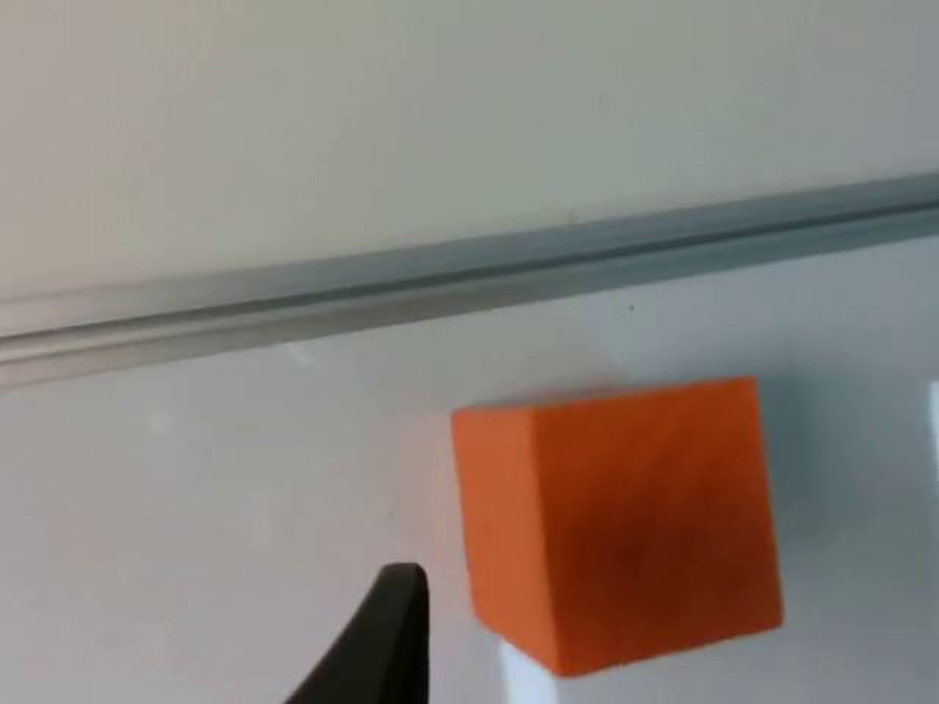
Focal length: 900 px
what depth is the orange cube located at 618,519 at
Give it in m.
Around 0.171 m.
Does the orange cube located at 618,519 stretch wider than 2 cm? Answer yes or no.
yes
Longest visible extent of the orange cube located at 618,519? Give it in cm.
That's around 7.1 cm.
